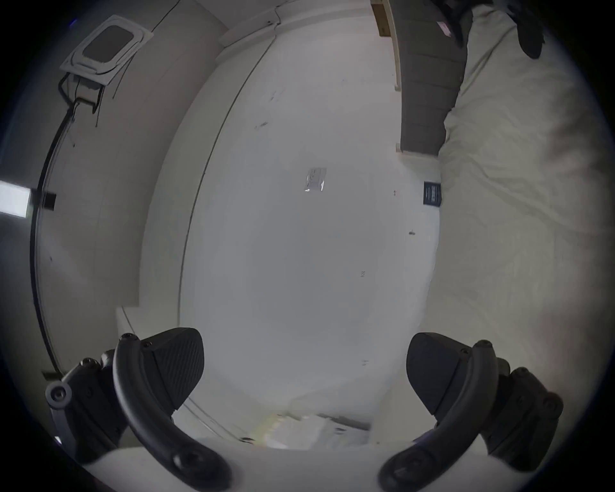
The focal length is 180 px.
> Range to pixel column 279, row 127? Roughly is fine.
I'd estimate 1.7 m.
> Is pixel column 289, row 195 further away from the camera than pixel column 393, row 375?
Yes.
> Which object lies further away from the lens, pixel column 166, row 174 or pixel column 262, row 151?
Pixel column 166, row 174, I'd say.
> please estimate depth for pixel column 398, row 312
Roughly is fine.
Pixel column 398, row 312 sits about 1.1 m away.
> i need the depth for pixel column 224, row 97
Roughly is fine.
Depth: 2.3 m.
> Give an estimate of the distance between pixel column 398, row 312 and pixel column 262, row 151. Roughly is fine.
1.9 m or so.
